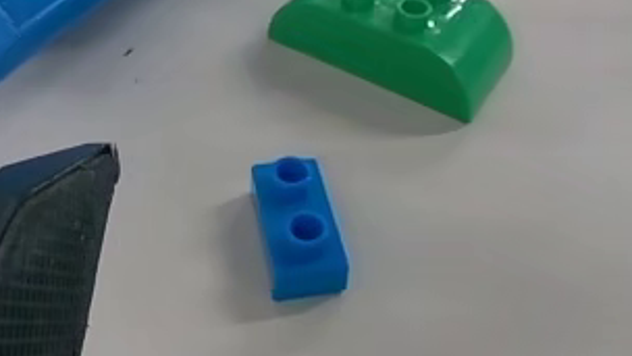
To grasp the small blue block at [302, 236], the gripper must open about 16 millimeters.
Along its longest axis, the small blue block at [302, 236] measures 33 millimeters.
